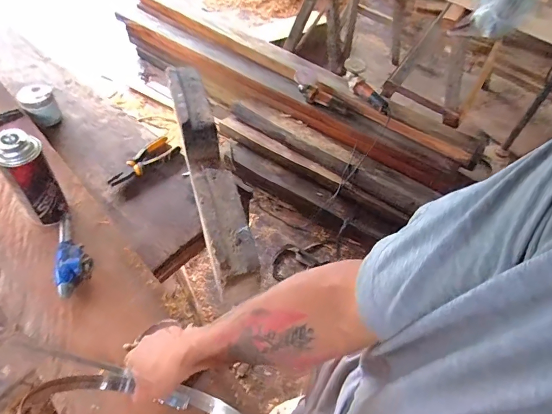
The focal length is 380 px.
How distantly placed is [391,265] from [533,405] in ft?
0.40

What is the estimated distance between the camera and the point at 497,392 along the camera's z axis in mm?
214

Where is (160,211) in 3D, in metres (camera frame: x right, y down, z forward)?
(-0.242, 0.010, 0.803)

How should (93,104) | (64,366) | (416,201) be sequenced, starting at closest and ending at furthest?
1. (64,366)
2. (93,104)
3. (416,201)

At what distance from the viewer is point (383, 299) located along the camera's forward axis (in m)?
0.29

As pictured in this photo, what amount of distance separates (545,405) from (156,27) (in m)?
2.46

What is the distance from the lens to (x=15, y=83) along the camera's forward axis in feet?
3.35

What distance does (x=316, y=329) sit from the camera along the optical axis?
353mm

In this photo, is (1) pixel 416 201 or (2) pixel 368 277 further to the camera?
(1) pixel 416 201

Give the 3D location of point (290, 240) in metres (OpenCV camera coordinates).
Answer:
(0.069, 0.154, 1.752)

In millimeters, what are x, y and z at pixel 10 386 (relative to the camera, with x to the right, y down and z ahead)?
(-409, 276, 600)

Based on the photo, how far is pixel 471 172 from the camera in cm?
164.7

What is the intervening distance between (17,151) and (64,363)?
0.32m

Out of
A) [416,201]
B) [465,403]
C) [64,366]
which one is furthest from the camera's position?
[416,201]

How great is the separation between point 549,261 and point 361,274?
14.5 cm

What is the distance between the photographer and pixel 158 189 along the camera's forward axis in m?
0.84

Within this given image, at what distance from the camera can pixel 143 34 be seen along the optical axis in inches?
93.19

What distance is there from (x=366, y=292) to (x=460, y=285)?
77 mm

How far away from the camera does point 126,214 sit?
0.80 metres

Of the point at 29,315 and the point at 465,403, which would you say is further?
the point at 29,315

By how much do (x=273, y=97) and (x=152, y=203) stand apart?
1.30 m

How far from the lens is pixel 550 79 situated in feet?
5.80
